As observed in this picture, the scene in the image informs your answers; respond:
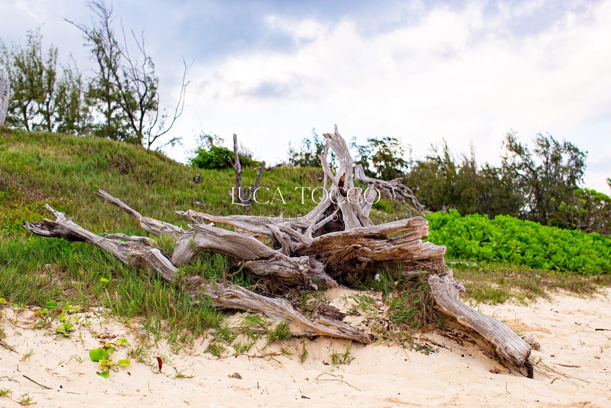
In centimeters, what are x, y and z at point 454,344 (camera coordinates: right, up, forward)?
(141, -133, 349)

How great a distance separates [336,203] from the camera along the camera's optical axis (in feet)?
17.0

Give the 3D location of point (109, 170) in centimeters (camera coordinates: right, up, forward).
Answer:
(-605, 104, 1142)

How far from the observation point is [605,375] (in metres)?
3.24

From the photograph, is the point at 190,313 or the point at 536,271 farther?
the point at 536,271

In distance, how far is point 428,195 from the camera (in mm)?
17062

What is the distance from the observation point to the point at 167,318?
3447mm

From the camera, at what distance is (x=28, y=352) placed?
2738mm

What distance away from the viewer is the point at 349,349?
3.28 m

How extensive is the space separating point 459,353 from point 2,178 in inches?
413

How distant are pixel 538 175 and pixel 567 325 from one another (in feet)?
59.4

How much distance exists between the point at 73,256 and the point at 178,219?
4484mm

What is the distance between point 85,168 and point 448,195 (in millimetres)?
14510

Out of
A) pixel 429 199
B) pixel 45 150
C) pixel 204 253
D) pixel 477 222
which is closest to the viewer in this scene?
pixel 204 253

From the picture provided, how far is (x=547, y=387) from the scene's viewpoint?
2908 mm

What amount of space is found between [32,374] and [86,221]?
568 cm

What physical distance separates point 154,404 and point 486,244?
8.29 meters

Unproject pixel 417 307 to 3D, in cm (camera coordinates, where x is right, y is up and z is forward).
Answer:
(114, -104, 374)

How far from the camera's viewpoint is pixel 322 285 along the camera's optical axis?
13.6 feet

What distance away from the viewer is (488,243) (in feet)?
28.8

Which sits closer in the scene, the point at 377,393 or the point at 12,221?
the point at 377,393

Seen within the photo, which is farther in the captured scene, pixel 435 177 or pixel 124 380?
pixel 435 177

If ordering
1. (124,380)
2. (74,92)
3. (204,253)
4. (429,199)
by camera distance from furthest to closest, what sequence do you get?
1. (74,92)
2. (429,199)
3. (204,253)
4. (124,380)
